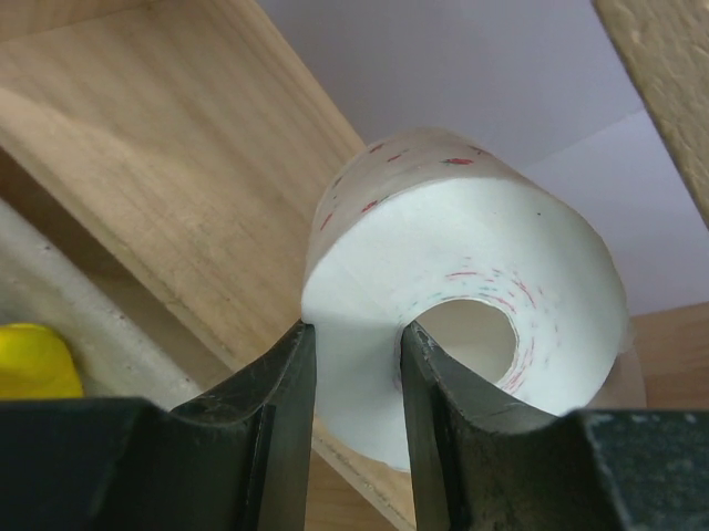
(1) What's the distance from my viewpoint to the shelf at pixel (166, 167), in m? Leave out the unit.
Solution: 0.227
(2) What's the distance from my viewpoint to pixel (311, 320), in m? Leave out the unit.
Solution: 0.135
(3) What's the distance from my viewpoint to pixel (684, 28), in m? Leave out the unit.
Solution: 0.070
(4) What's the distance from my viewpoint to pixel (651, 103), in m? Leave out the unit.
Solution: 0.078
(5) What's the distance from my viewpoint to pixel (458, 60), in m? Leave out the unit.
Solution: 0.433
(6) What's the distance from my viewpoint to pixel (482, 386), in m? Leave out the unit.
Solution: 0.085
